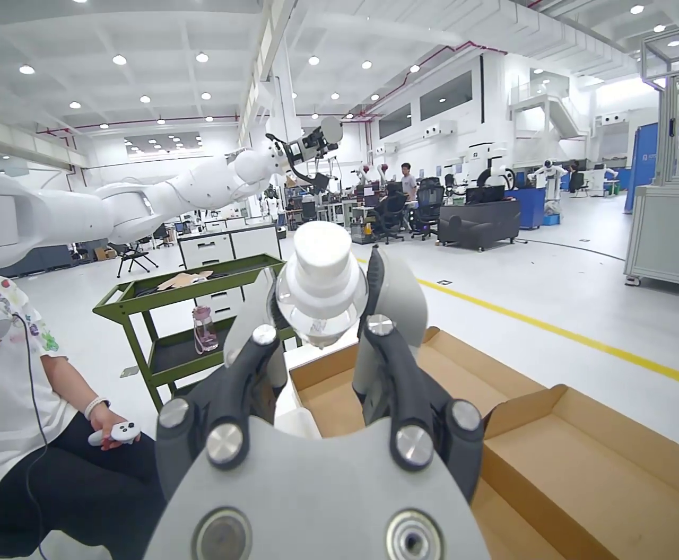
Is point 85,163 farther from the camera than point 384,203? Yes.
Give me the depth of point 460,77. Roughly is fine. Close to 17 ft.
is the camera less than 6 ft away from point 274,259 Yes.
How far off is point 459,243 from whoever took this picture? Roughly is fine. 12 ft, roughly.
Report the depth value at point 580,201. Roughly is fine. About 16 ft from the camera.
